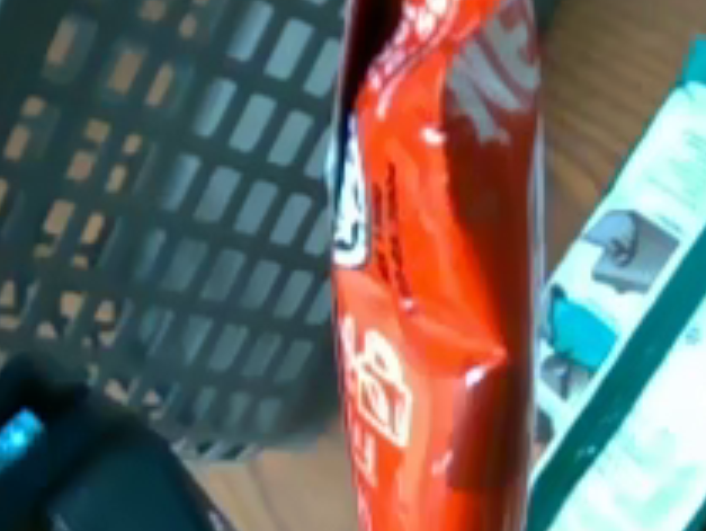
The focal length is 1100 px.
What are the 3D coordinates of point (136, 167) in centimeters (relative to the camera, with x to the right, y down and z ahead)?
(-9.1, -4.1, 47.5)

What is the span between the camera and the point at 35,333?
48.4 cm

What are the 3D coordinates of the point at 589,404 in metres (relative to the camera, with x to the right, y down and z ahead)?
(0.103, 0.060, 0.466)

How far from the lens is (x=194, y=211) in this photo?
1.644ft

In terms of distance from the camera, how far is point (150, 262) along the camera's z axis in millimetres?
501

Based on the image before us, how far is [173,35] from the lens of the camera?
458 millimetres

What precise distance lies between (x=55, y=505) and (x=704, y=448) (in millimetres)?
313

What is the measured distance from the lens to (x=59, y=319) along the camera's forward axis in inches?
19.19

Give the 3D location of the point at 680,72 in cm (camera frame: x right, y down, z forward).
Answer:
(15.2, -8.8, 50.2)

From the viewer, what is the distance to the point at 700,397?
0.427 metres

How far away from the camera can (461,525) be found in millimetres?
66

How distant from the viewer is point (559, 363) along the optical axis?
1.594ft

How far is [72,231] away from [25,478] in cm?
30.8

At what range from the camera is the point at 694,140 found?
0.465 m
